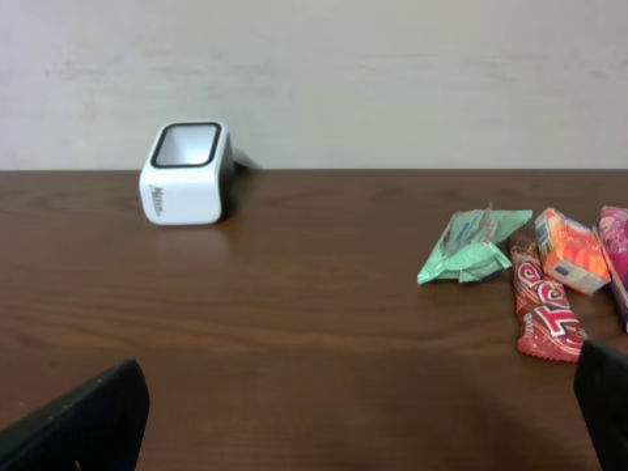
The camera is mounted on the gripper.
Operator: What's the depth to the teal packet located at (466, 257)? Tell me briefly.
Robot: Somewhere near 14.5in.
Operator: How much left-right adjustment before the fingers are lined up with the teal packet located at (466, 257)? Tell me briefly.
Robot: Maybe 3.9in right.
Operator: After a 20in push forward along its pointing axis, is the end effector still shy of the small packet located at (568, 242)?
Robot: no
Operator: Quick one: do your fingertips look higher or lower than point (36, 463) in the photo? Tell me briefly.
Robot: The fingertips are higher in the photo.
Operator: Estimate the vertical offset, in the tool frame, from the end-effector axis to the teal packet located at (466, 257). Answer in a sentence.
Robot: Shift 3.9in down.
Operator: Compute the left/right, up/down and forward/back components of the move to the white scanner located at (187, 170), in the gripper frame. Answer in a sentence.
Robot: Go 7.1in left, 2.3in down and 14.7in forward.
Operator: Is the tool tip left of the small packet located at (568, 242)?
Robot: yes
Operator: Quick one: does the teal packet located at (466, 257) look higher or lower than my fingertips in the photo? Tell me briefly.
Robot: In the photo, the teal packet located at (466, 257) appears higher than the fingertips.
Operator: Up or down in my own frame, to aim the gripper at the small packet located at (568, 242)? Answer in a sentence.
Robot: It's down in the gripper's frame.
